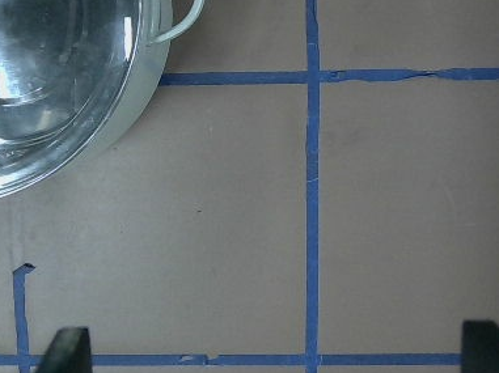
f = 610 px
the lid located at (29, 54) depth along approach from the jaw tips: 227 mm
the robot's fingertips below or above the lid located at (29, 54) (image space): below
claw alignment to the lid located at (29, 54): 136 mm left; 78 mm up
